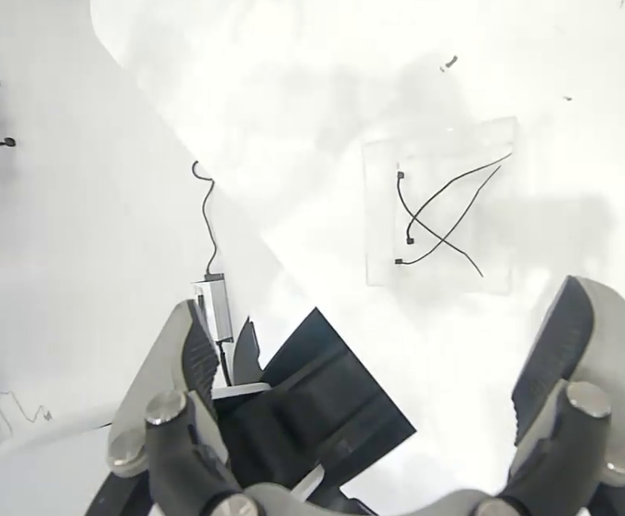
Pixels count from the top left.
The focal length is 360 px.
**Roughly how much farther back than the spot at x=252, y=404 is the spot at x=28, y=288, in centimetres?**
The camera's distance to the spot at x=28, y=288 is greater than its distance to the spot at x=252, y=404 by 231 cm.

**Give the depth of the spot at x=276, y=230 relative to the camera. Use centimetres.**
In this image, the depth of the spot at x=276, y=230 is roughly 34 cm.

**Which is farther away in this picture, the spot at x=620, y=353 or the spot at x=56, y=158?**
Comparing the spot at x=56, y=158 and the spot at x=620, y=353, the more distant object is the spot at x=56, y=158.

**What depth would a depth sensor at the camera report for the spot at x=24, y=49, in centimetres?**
The distance between the camera and the spot at x=24, y=49 comes out to 254 cm.

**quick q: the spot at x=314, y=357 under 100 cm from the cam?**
yes

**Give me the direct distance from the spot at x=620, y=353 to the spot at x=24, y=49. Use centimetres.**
As the crow flies, the spot at x=620, y=353 to the spot at x=24, y=49 is 329 cm.

